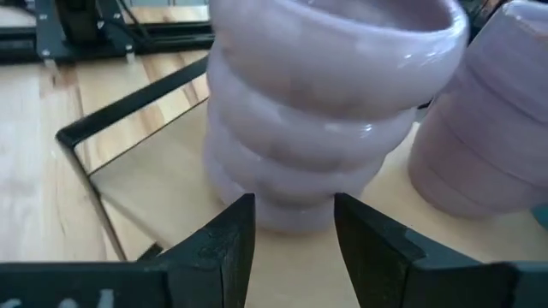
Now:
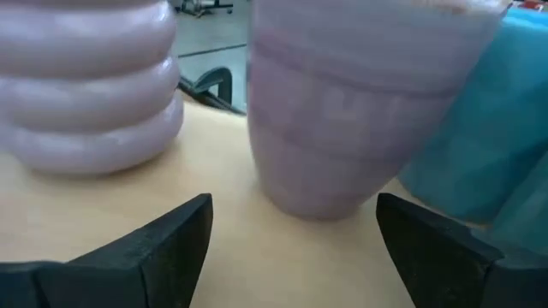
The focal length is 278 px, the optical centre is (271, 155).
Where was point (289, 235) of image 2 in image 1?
[431, 219]
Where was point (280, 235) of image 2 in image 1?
[424, 217]
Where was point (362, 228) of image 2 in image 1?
[489, 232]
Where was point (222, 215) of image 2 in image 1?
[381, 188]
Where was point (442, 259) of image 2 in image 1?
on the gripper
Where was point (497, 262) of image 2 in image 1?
on the gripper
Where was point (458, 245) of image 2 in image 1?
on the gripper
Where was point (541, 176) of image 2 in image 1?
out of view
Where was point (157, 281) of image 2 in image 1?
on the gripper
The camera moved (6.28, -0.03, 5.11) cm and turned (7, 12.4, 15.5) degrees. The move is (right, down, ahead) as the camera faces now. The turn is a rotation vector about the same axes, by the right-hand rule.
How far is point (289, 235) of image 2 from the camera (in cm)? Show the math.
Match in image 1: (431, 219)
Lens distortion: small
Corrected for the turn = (431, 219) rotated by (-7, -12.4, -15.5) degrees = (377, 213)
Disparity in x = 377 - 289 = 88 px
Pixels from centre = 377 - 271 = 106 px
Depth = (focal length * move right - pixels from centre * move ahead) / disparity = (278 * 6.28 - 106 * 5.11) / 88 = (1745.84 - 541.66) / 88 = 1204.18 / 88 = 13.7 cm
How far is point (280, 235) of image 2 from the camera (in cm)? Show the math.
Match in image 1: (424, 217)
Lens distortion: small
Corrected for the turn = (424, 217) rotated by (-7, -12.4, -15.5) degrees = (370, 213)
Disparity in x = 370 - 280 = 90 px
Pixels from centre = 370 - 271 = 99 px
Depth = (focal length * move right - pixels from centre * move ahead) / disparity = (278 * 6.28 - 99 * 5.11) / 90 = (1745.84 - 505.89) / 90 = 1239.95 / 90 = 13.8 cm
